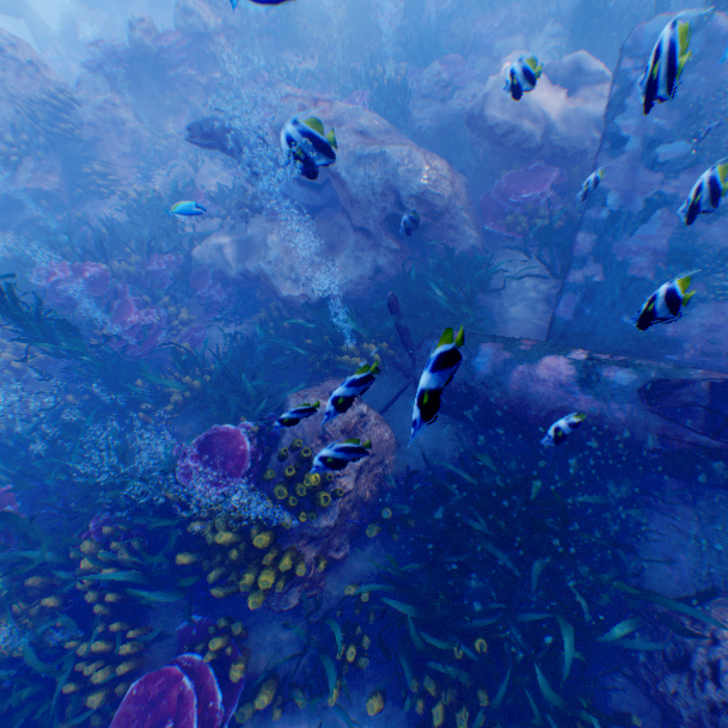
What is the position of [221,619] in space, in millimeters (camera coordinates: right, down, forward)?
(-1749, 3134, 4703)

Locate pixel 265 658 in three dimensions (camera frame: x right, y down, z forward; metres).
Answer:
(-1.26, 3.75, 4.91)

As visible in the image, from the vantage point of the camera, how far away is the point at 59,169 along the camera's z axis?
10.9 m

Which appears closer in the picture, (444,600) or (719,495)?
(444,600)

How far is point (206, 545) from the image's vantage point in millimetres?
5309

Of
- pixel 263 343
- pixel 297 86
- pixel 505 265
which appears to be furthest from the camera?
pixel 297 86

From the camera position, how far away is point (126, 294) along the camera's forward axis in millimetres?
8936

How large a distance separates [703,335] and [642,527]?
285cm

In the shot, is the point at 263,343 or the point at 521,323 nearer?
the point at 521,323

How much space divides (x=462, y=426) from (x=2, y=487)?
7798mm

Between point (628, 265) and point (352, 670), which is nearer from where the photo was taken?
point (352, 670)

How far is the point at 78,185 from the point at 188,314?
6369 mm

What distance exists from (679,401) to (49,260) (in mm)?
12570

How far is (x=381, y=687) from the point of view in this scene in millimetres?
4590

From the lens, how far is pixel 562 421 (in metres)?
3.51

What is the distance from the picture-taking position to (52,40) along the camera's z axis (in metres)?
17.4

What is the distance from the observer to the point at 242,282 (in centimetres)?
1014

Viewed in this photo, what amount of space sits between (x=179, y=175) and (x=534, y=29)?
1279 cm

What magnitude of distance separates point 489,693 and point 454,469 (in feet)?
8.33

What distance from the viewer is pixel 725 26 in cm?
598

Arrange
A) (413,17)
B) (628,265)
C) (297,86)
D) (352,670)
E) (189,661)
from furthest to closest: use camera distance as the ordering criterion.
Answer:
(413,17), (297,86), (628,265), (352,670), (189,661)

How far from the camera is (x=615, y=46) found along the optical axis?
422 inches

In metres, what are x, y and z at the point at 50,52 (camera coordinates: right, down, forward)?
(-14.35, -14.30, 17.09)
